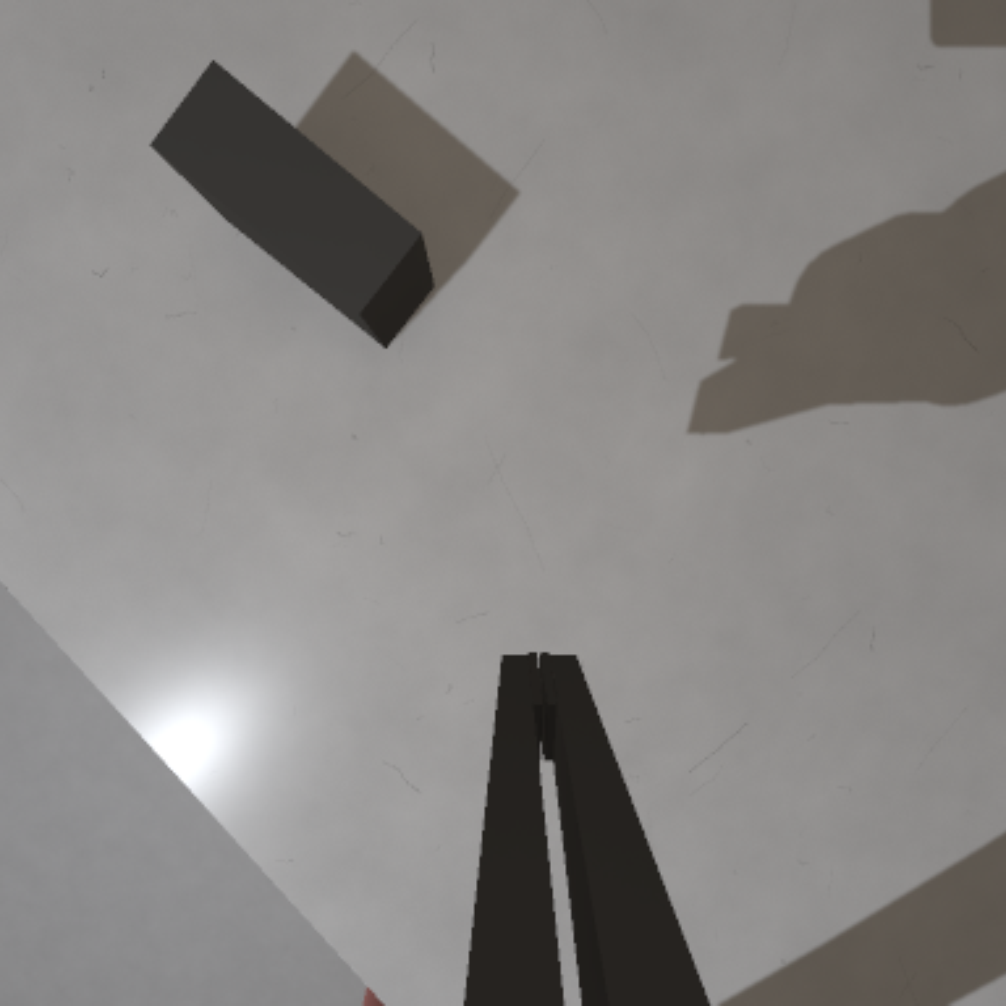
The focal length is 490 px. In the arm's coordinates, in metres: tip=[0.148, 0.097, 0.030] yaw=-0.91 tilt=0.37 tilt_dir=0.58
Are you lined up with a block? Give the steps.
Block: at (297, 205)
Spot straight below the gripper: (509, 580)
Error right in the image ≈ -0.073 m
Error up in the image ≈ 0.140 m
Image right, in the arm's axes = (cos(yaw), sin(yaw)) = (cos(-0.91), sin(-0.91)) = (0.614, -0.790)
Image up, in the arm's axes = (-sin(yaw), cos(yaw)) = (0.790, 0.614)
Move = error right × image right + error up × image up = -0.073 × (0.614, -0.790) + 0.140 × (0.790, 0.614) = (0.066, 0.144) m
Target = tip + move = (0.148, 0.097) + (0.066, 0.144) = (0.214, 0.241) m
Length of the move = √(0.066² + 0.144²) = 0.158 m
Lined up (within 0.02 m)? 0.158 ≥ 0.02, so no
